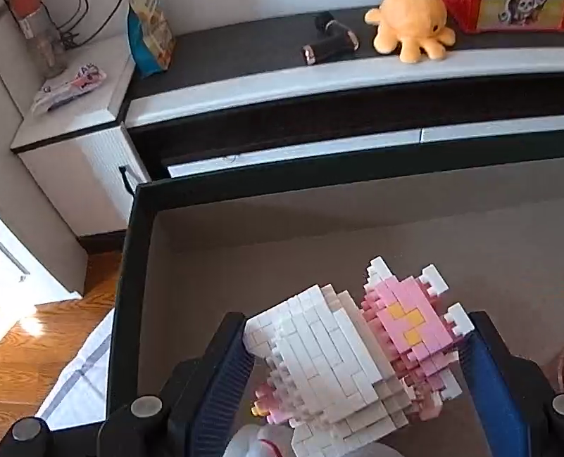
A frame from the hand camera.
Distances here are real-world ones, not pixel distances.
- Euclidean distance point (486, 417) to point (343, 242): 0.144 metres
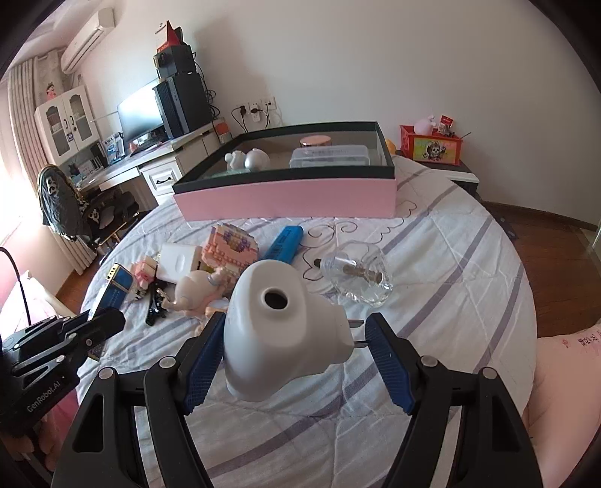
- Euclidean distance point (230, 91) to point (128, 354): 1.535 metres
